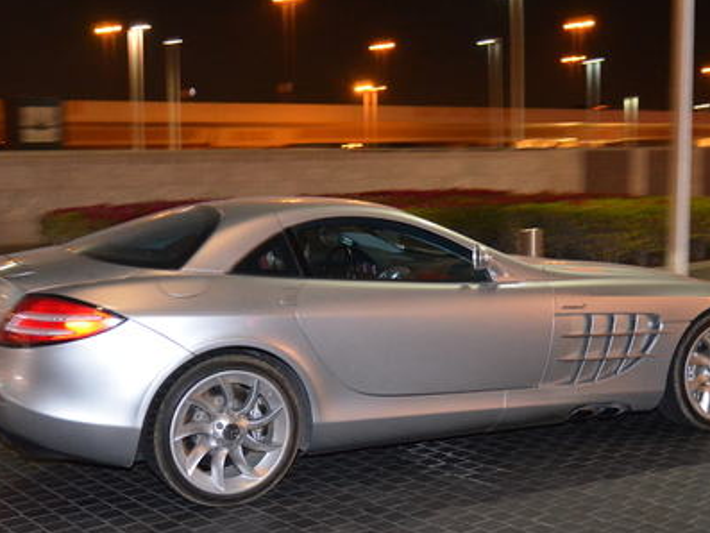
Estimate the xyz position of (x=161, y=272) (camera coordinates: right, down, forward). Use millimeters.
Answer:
(-927, 30, 5441)

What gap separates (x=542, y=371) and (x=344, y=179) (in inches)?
677

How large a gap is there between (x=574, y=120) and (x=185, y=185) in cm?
3605

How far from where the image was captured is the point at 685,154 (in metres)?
11.5

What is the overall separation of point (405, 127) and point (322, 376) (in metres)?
38.3

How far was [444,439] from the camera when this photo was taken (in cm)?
651

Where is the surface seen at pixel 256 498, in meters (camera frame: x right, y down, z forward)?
(-0.48, 1.13, 5.50)

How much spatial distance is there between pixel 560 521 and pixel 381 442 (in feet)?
3.53

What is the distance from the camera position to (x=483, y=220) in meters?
14.9

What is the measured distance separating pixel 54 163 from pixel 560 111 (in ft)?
121

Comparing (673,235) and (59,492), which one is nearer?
(59,492)

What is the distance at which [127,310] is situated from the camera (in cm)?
522

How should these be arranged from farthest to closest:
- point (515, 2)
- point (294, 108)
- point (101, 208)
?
point (294, 108)
point (515, 2)
point (101, 208)

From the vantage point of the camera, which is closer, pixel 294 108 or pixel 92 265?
pixel 92 265

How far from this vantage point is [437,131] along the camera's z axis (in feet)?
146

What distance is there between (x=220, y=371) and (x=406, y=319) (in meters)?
1.00

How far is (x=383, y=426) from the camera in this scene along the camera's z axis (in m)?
5.70

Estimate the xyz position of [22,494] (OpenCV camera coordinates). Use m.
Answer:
(-1.65, 1.13, 5.66)

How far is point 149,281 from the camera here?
537 centimetres

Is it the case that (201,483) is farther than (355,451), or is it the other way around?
(355,451)

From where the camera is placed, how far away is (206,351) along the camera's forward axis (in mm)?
5330

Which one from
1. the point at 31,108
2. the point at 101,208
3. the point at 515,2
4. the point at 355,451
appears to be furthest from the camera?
the point at 515,2

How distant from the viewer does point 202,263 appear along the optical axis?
5518 mm
